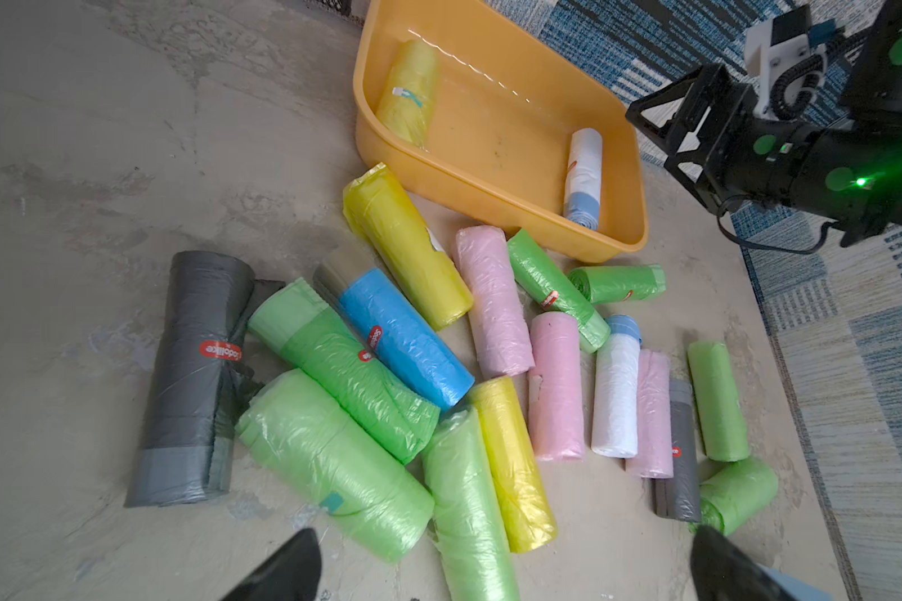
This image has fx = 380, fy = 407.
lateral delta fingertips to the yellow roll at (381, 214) Left by 10.5 cm
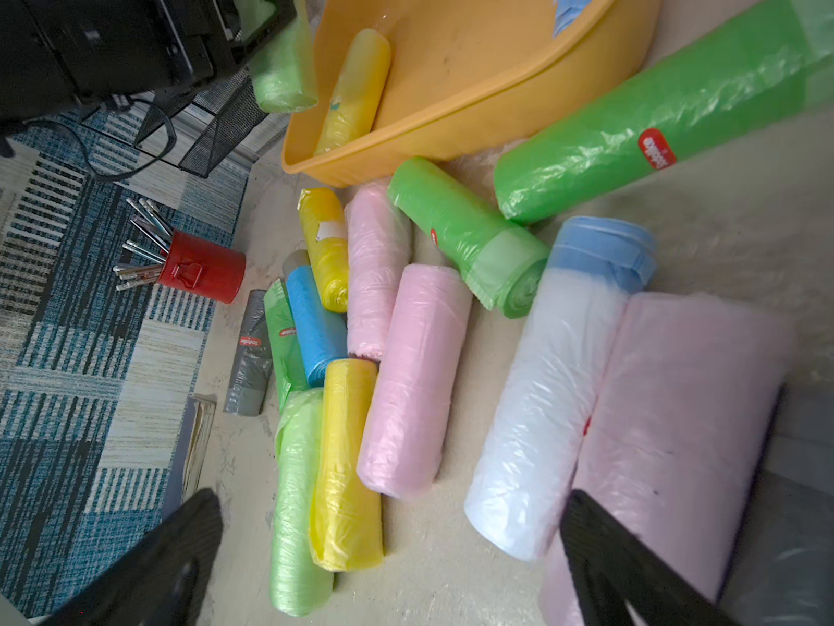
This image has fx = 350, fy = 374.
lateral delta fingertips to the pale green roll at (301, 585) Left by 6.6 cm
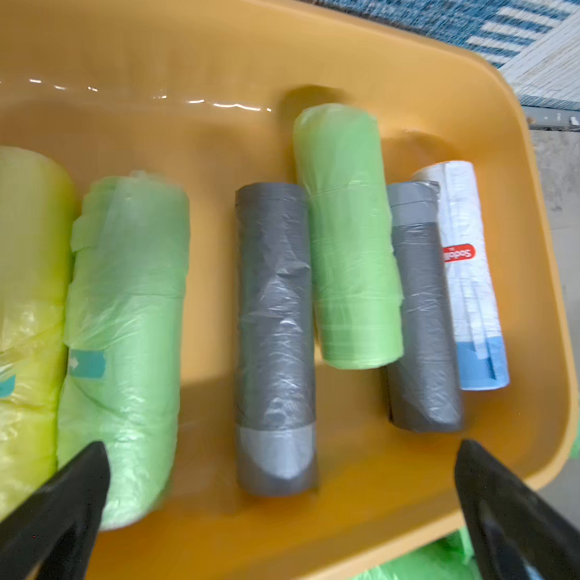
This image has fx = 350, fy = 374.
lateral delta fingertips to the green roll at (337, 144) Right by 3.0 cm
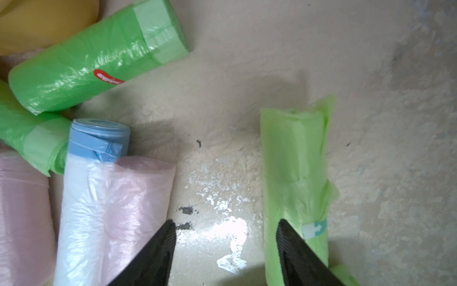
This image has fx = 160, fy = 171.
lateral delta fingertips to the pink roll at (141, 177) Left by 6.6 cm
